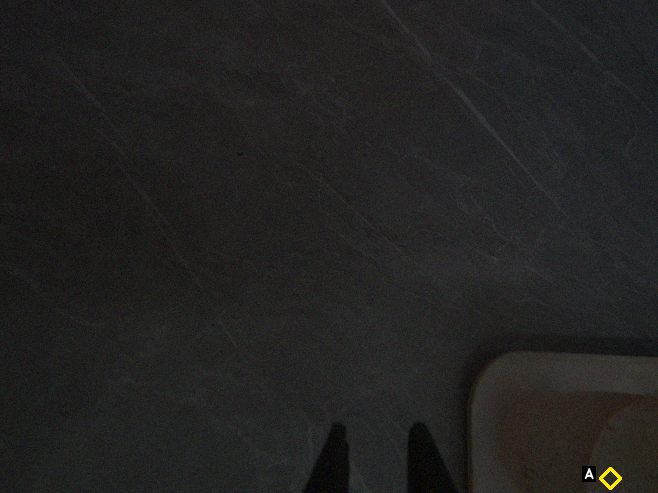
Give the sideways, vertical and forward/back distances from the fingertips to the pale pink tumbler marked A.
right by 128 mm, down by 121 mm, forward by 67 mm
